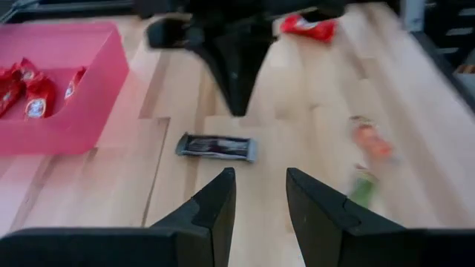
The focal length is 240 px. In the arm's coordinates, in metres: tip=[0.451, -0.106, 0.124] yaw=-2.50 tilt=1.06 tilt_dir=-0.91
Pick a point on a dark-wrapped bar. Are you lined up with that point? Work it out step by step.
Dark-wrapped bar: at (216, 147)
Spot straight below the gripper: (256, 253)
Gap right in the picture: about -0.040 m
Gap up in the picture: about 0.106 m
Picture right, in the arm's axes = (cos(yaw), sin(yaw)) = (cos(-2.50), sin(-2.50)) = (-0.801, -0.598)
Picture up, in the arm's axes = (-sin(yaw), cos(yaw)) = (0.598, -0.801)
Move = gap right * picture right + gap up * picture up = -0.040 * (-0.801, -0.598) + 0.106 * (0.598, -0.801) = (0.095, -0.061) m
New position = tip + move = (0.451, -0.106) + (0.095, -0.061) = (0.546, -0.167) m
Distance to move = sqrt(0.095^2 + (-0.061)^2) = 0.113 m
Lined up (within 0.02 m)? 0.113 >= 0.02, so no
